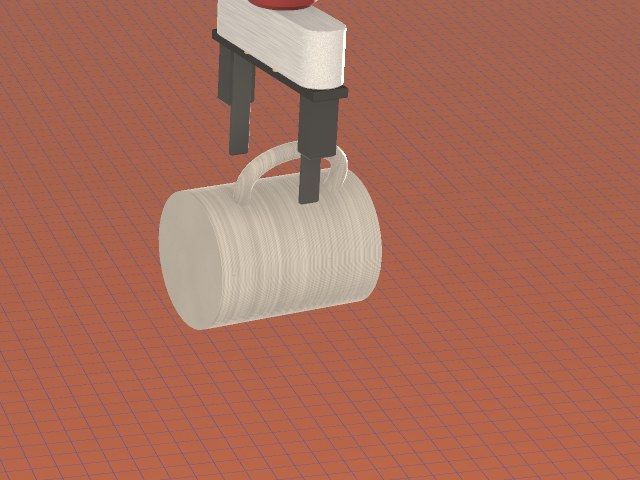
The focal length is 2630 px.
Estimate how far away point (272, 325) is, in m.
3.985
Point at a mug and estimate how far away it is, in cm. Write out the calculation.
Location: (269, 244)
Edges: (159, 251), (375, 212)
Size in pixels = sqrt((375 - 159)^2 + (251 - 212)^2) = 219 px
Physical size: about 12.9 cm
Depth = focal length * physical size / size in pixels = 2630 * 12.9 / 219 = 154.9 cm
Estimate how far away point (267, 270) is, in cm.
148.8
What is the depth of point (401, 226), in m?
4.388
